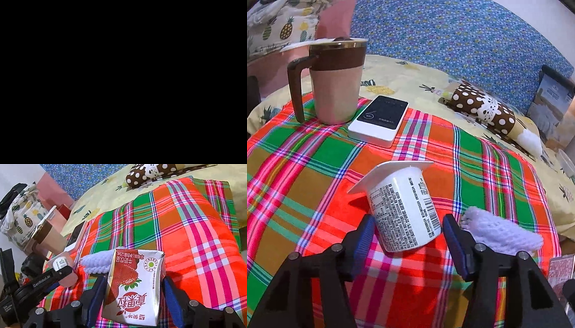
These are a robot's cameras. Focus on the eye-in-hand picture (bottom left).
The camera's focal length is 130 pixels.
Width-wise, the strawberry milk carton located at (136, 288) comes in at 46 millimeters.
Measured from the camera, the strawberry milk carton located at (136, 288) is 106 millimeters away.
